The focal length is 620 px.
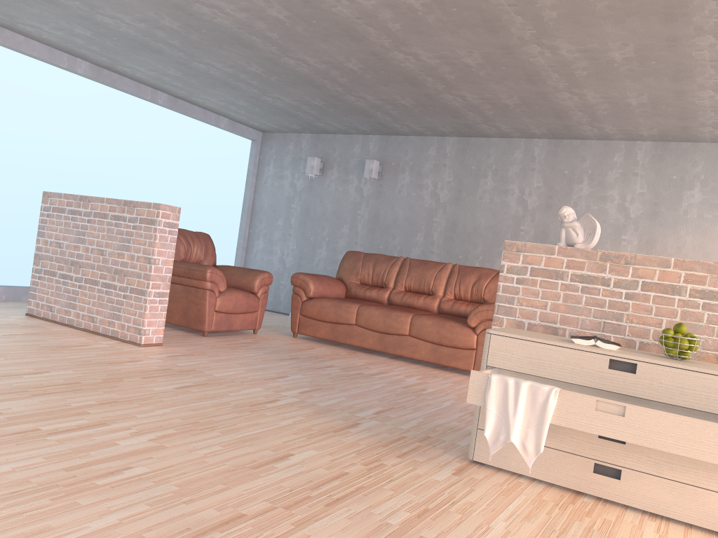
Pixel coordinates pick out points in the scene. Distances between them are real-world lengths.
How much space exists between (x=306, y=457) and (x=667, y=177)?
5194 mm

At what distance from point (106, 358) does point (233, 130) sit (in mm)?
4940

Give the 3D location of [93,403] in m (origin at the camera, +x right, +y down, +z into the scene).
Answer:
(-1.25, 0.63, 2.93)

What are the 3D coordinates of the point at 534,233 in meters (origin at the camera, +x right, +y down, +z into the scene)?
(1.93, -0.39, 6.83)

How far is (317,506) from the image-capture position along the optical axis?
2080 millimetres

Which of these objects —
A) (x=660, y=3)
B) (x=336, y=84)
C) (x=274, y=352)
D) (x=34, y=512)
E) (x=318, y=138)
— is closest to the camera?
(x=34, y=512)

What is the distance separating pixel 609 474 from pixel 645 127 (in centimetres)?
426

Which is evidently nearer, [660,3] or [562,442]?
[562,442]

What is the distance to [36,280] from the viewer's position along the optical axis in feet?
17.0

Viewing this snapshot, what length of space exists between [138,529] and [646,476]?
6.22ft

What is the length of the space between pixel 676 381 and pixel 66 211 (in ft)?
15.0

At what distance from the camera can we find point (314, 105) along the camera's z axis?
679 cm

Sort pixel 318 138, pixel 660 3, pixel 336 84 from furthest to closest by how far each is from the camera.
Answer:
pixel 318 138, pixel 336 84, pixel 660 3

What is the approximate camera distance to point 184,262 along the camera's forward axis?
5.52 metres

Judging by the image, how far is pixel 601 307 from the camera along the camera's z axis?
3.01 metres

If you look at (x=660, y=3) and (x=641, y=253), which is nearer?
(x=660, y=3)

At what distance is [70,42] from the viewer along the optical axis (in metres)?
5.72

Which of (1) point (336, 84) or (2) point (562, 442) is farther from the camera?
(1) point (336, 84)

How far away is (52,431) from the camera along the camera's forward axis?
245 cm

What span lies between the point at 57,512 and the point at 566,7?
3540mm

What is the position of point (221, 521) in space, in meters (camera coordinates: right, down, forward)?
(-0.41, 0.76, 1.87)

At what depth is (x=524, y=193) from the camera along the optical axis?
6.91m

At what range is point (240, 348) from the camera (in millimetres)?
5094
